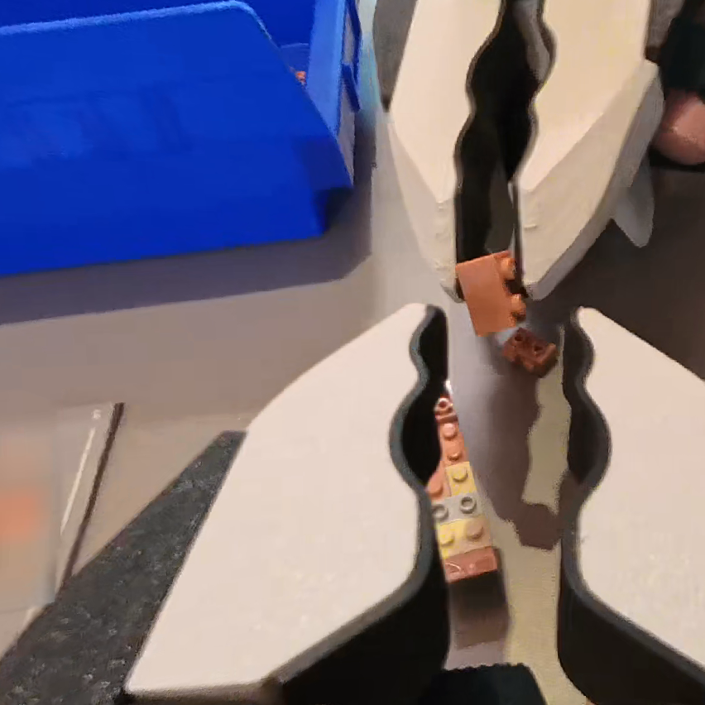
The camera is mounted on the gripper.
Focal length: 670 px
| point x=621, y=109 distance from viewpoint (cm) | 13 |
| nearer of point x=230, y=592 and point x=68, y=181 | point x=230, y=592 |
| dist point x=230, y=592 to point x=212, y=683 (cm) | 1 |
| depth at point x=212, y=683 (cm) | 7 |
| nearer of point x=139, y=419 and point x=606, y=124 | point x=606, y=124 |
